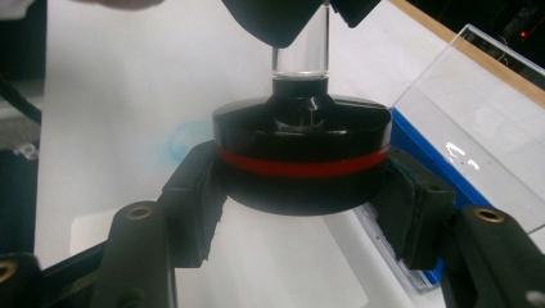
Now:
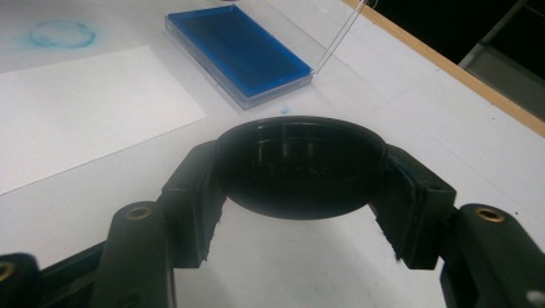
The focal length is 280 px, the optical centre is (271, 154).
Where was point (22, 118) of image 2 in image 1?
hidden
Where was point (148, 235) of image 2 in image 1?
on the gripper
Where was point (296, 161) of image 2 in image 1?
moved
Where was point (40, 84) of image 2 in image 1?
hidden
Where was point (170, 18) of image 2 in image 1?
hidden
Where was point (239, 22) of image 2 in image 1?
[402, 136]
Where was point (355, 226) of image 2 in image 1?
out of view
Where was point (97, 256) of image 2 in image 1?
on the gripper
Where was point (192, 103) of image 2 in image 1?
[347, 272]
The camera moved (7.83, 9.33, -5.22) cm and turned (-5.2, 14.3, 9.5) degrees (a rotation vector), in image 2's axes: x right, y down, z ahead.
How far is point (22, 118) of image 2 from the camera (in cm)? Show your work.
Same point in image 1: hidden, so can't triangulate
Depth by eye ~ 18.7 cm
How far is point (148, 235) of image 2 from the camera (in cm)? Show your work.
Same point in image 1: it moves with the camera, so can't triangulate
Depth by eye ~ 6.2 cm
